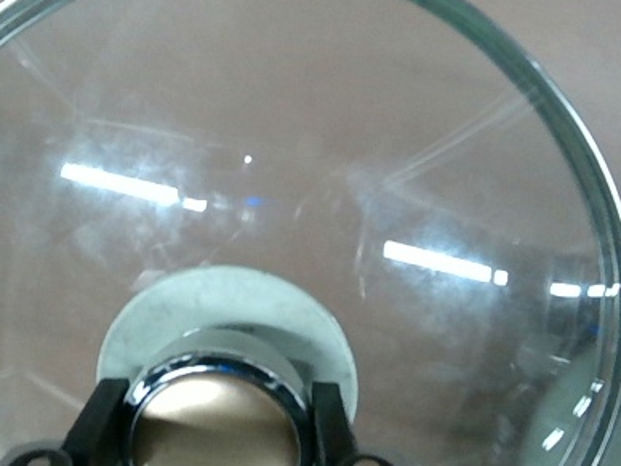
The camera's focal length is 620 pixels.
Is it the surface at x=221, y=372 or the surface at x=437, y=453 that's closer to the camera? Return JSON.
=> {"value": "surface at x=221, y=372"}
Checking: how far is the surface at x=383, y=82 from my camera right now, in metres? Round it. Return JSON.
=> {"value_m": 0.36}
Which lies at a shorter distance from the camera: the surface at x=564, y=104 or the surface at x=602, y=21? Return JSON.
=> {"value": "surface at x=564, y=104"}
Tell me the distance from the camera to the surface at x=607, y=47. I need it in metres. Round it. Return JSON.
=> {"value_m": 0.43}
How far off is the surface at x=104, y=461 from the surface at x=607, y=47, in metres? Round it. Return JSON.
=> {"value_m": 0.42}
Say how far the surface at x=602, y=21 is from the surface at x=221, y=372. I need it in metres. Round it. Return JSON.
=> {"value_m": 0.40}
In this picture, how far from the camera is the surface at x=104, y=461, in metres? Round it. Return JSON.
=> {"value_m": 0.13}
